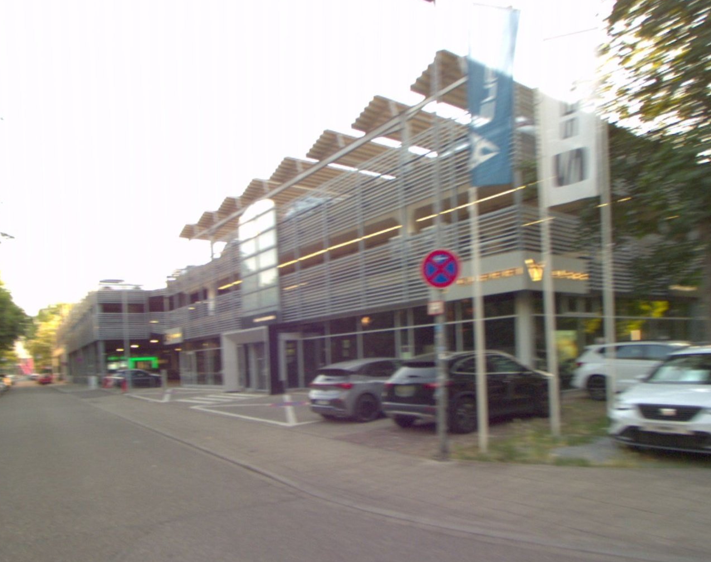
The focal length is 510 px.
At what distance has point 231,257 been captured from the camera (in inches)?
1085

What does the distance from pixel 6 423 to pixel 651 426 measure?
18842 millimetres

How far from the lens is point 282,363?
25734mm

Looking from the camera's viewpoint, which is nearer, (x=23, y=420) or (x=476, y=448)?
(x=476, y=448)

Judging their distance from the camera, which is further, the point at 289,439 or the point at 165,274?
the point at 165,274

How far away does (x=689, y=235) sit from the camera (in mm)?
12641

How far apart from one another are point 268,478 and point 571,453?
4.99m

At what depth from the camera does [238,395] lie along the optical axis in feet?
76.9

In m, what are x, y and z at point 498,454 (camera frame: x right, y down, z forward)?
(2.23, 2.76, 8.10)

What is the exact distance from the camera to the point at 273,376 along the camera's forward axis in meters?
24.6

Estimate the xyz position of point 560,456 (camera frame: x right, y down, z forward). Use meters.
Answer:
(3.26, 2.86, 8.37)

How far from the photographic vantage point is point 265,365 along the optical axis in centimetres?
2418

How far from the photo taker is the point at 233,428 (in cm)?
1321

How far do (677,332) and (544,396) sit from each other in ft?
44.6

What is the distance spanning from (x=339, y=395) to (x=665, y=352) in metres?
8.58

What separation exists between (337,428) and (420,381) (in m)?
2.82

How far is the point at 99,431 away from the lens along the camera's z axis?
13.5 metres

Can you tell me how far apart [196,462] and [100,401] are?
22.1m

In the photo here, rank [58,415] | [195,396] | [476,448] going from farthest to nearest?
1. [195,396]
2. [58,415]
3. [476,448]

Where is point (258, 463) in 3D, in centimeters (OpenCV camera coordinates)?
(-171, 314, 824)

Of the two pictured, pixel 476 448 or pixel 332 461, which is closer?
pixel 332 461

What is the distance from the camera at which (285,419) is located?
569 inches

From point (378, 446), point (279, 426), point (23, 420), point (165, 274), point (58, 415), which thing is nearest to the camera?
point (378, 446)
